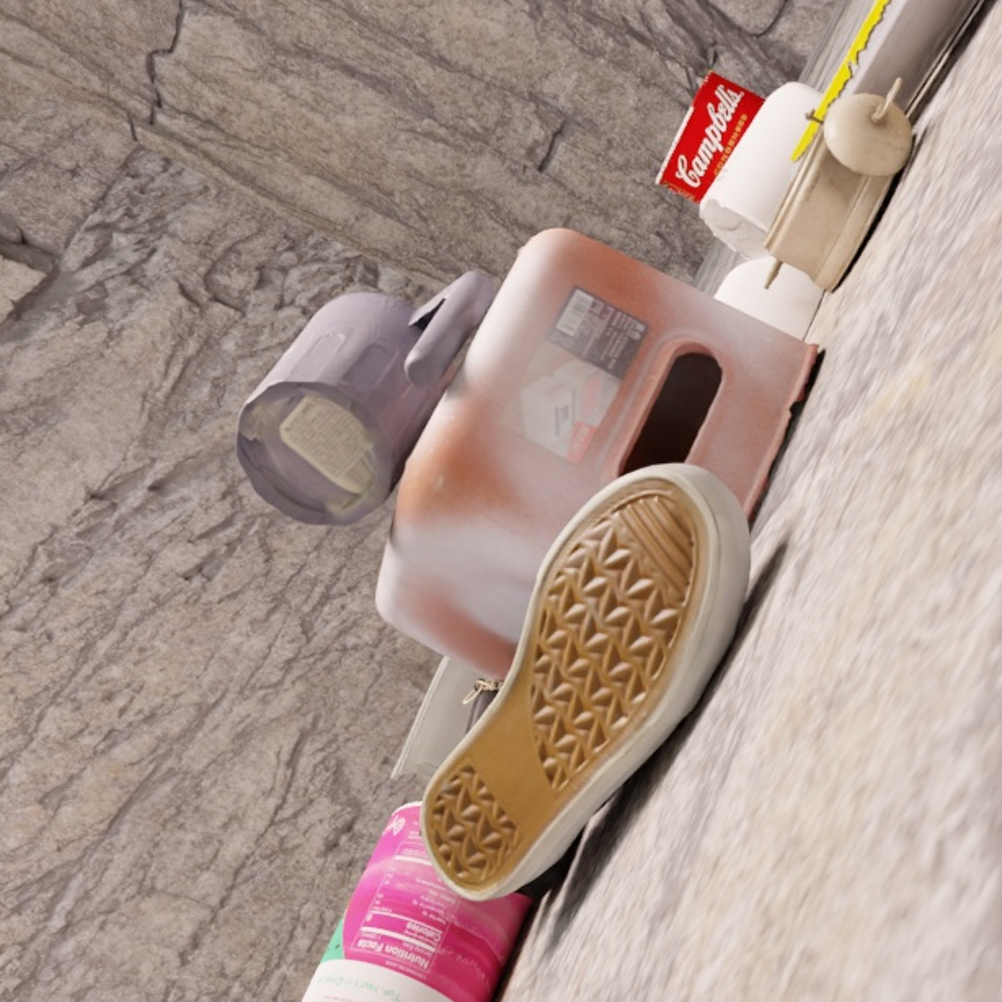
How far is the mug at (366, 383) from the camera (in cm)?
73.6
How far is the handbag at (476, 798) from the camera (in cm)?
76.8
